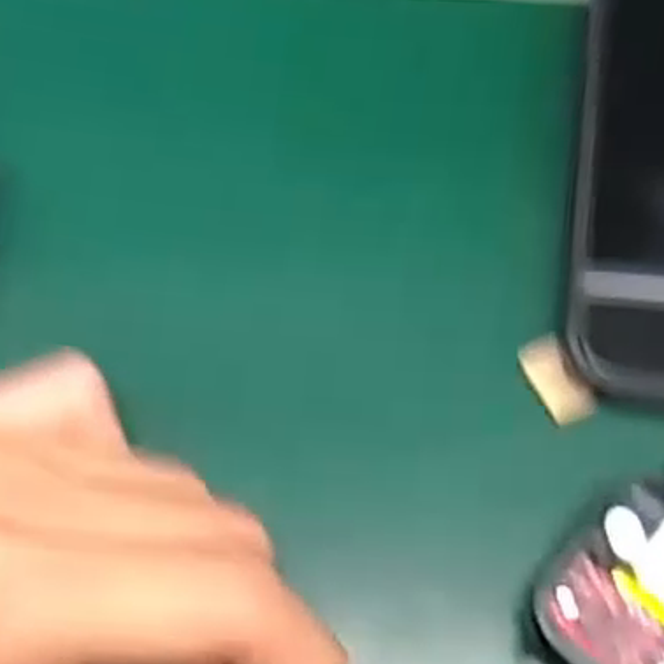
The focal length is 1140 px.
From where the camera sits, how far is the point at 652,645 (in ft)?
0.764

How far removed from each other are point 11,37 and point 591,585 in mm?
187

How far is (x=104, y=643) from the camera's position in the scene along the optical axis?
18.0 centimetres

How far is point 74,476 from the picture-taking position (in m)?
0.202

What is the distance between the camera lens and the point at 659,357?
0.831ft

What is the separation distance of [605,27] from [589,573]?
130 mm

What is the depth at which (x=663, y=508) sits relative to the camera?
240 millimetres

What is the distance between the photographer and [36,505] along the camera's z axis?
0.619 ft

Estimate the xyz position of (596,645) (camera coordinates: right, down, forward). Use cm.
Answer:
(5.2, 6.1, 23.1)

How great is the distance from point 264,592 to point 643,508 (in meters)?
0.087

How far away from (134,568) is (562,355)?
0.372 ft

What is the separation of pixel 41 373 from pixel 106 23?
103mm

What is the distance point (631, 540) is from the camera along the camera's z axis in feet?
0.783

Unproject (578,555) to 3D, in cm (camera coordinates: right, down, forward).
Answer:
(5.0, 4.5, 23.9)

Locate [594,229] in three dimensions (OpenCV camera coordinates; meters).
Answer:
(0.059, -0.023, 0.261)

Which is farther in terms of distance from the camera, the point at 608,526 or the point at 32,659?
the point at 608,526

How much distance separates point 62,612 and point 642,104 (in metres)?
0.177

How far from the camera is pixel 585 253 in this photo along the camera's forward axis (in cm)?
26.0

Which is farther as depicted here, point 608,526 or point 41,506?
point 608,526

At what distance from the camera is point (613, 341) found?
0.255 m
